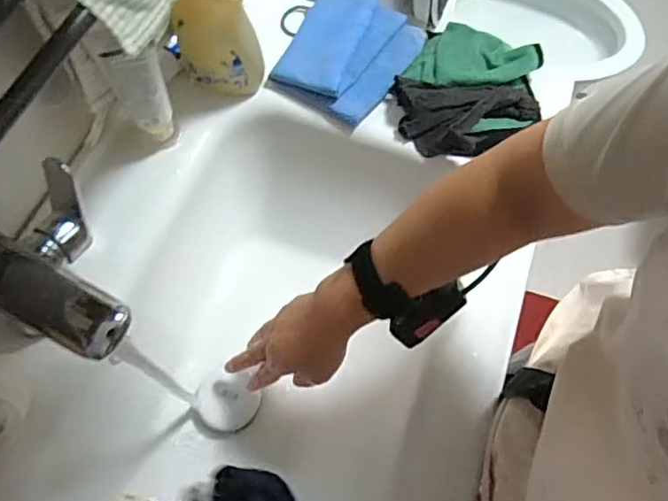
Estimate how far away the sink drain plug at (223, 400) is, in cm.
62.1
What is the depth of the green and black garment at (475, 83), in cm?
67.0
